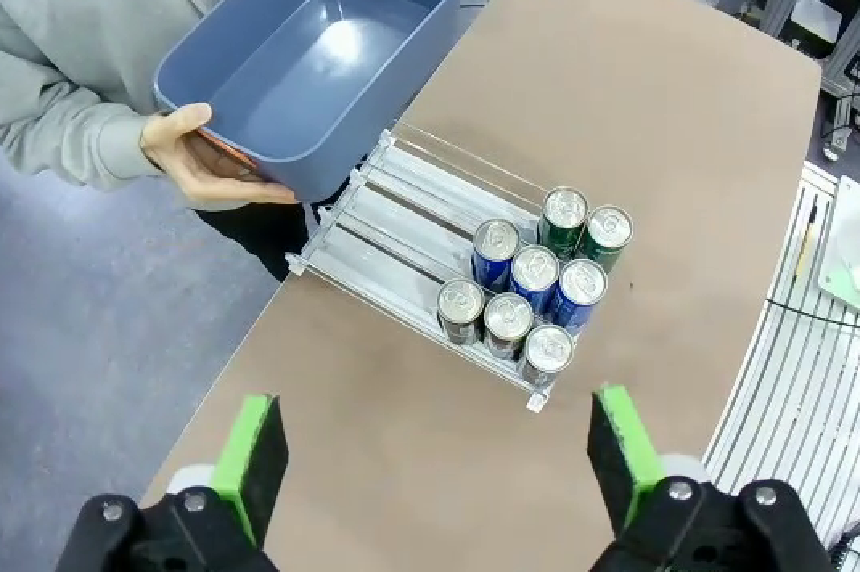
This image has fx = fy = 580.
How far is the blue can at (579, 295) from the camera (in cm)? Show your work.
Actual size ≈ 4.5 cm
Edges: (558, 285), (596, 304)
Size in the image = √((596 − 558)² + (304 − 285)²) = 42 px
Depth = focal length × actual size / size in the image = 580 × 4.5 / 42 = 62.1 cm
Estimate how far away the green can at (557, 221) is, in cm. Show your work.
Actual size ≈ 4.8 cm
Edges: (540, 217), (582, 228)
Size in the image = √((582 − 540)² + (228 − 217)²) = 43 px
Depth = focal length × actual size / size in the image = 580 × 4.8 / 43 = 64.7 cm
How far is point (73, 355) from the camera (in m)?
1.639
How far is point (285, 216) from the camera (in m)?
1.037
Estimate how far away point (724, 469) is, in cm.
74.2
